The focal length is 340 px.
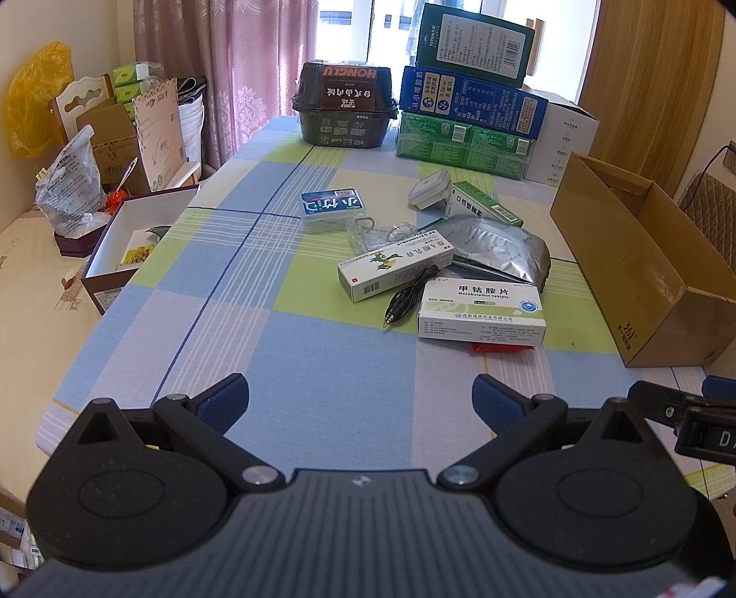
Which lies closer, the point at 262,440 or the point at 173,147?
the point at 262,440

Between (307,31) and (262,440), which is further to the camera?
(307,31)

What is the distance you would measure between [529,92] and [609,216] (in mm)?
321

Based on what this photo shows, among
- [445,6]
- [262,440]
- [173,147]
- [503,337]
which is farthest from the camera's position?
[173,147]

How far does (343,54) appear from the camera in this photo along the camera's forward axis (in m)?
1.49

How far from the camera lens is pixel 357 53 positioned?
58.66 inches

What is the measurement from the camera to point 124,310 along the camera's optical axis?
0.33 m

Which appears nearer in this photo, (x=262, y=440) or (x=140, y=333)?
(x=262, y=440)

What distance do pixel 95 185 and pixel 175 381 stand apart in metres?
1.04

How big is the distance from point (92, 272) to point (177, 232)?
16.66 inches

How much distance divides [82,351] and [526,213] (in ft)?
2.29

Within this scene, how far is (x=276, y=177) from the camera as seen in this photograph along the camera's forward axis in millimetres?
562

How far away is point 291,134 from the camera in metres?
0.72

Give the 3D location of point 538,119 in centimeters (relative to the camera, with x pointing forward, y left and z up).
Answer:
(55.4, -35.0, 35.0)

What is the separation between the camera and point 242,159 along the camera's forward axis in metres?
0.61

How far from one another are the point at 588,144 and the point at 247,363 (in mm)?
767

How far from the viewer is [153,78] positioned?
3.641ft

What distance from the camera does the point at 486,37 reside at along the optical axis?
45.9 centimetres

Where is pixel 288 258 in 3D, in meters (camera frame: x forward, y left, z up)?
(0.419, 0.092, 0.046)

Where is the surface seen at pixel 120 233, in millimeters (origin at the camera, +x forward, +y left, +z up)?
(794, 692, 175)

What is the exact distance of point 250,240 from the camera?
1.436 feet

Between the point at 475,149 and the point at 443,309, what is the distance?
447 mm

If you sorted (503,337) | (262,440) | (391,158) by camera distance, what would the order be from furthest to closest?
(391,158) → (503,337) → (262,440)
